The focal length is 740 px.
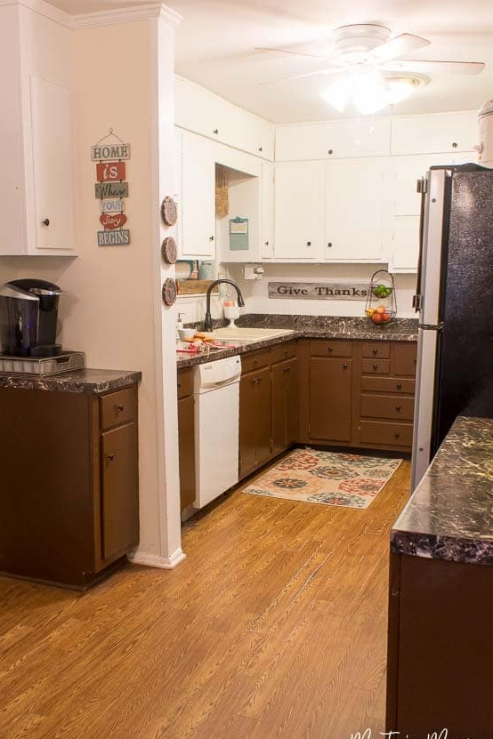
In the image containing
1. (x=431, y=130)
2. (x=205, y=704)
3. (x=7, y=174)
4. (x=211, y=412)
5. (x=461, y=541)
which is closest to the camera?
(x=461, y=541)

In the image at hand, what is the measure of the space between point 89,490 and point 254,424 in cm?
179

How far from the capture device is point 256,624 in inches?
114

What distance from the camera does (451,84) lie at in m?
4.41

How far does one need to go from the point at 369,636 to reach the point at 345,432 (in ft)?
8.91

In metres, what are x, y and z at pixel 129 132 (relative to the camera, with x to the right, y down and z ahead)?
(-0.51, -1.03, 3.25)

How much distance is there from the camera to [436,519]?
135cm

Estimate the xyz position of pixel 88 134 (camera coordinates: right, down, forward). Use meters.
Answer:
(-0.70, -1.05, 3.32)

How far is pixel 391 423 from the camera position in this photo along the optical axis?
5.31 meters

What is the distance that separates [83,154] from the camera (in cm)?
334

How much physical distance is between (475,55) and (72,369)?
2.58 meters

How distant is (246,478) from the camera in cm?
484

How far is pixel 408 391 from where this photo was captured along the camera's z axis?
523 cm

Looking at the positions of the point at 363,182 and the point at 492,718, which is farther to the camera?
the point at 363,182

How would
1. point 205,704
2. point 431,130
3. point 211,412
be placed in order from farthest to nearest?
point 431,130
point 211,412
point 205,704

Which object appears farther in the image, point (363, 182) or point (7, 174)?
point (363, 182)

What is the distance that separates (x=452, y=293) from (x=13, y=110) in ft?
6.15

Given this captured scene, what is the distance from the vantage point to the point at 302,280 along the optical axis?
239 inches

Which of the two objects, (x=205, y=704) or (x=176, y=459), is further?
(x=176, y=459)

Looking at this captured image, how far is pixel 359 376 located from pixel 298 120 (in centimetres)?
198

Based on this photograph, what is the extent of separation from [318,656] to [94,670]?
30.8 inches

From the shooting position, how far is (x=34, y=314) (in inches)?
126

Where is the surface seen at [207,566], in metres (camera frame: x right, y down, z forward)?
(-0.18, 0.91, 3.43)
